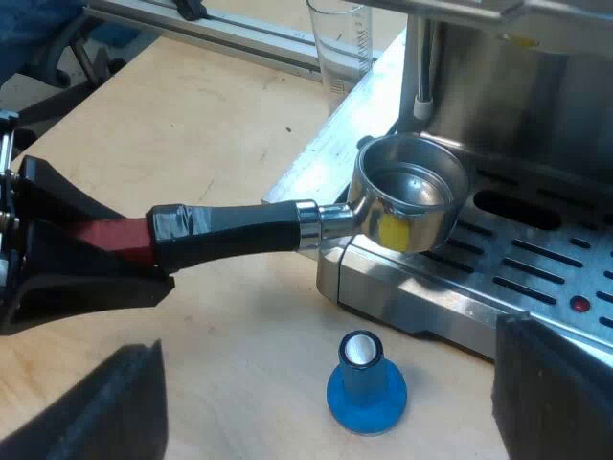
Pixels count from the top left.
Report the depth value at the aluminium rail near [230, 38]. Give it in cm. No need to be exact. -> 61 cm
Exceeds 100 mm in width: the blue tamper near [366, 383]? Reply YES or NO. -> NO
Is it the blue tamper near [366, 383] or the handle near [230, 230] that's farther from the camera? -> The blue tamper
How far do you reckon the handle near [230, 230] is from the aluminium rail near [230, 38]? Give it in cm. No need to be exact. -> 39 cm
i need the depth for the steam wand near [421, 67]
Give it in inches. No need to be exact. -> 15 in
